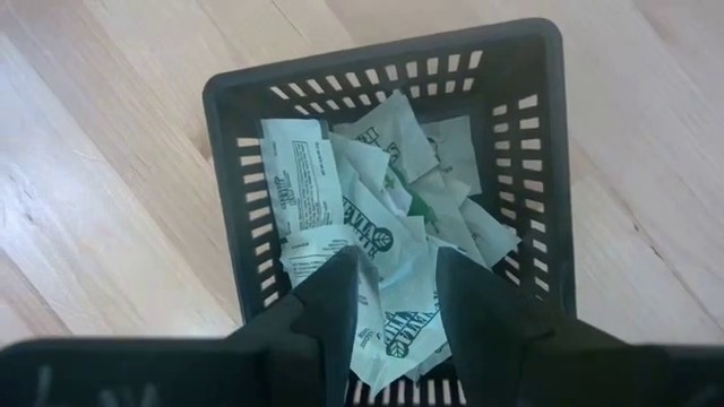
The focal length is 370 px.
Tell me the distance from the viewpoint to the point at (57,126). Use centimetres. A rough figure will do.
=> 20 centimetres.
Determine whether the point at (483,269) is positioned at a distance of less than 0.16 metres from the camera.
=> Yes.
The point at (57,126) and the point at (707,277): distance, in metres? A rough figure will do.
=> 0.33 metres.
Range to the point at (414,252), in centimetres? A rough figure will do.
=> 13 centimetres.
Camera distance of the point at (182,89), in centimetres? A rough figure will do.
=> 18 centimetres.
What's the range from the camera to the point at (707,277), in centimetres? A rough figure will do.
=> 16 centimetres.
